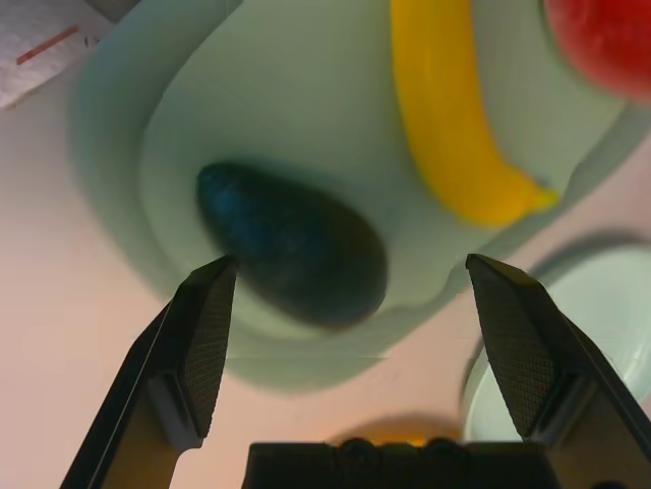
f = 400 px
the spot at pixel (541, 115) or the spot at pixel (21, 56) in front ... The spot at pixel (21, 56)
the spot at pixel (64, 324) to the spot at pixel (368, 315) dist ... 154 millimeters
the spot at pixel (368, 315) depth (from camera) ... 226 millimeters
estimated depth of the spot at pixel (648, 237) ... 275 millimeters
camera-to-spot at pixel (233, 17) distance ... 163 millimeters
distance from the spot at pixel (21, 56) to the spot at pixel (648, 237) ... 370 millimeters
range the spot at pixel (541, 115) to the spot at pixel (233, 17) ... 171 millimeters
farther of the spot at pixel (64, 324) and the spot at pixel (161, 382) ... The spot at pixel (64, 324)
